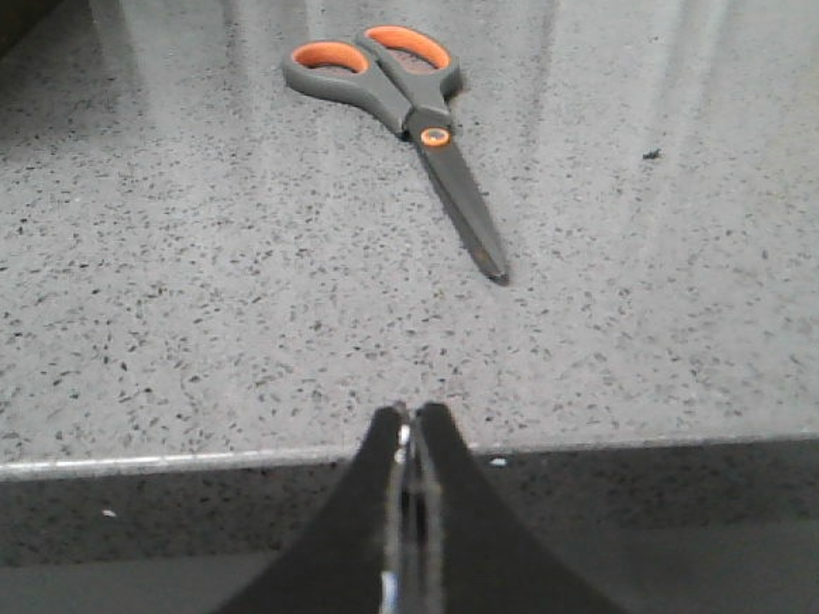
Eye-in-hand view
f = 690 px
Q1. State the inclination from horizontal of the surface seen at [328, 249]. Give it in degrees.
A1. 0

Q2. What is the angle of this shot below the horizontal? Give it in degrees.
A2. 41

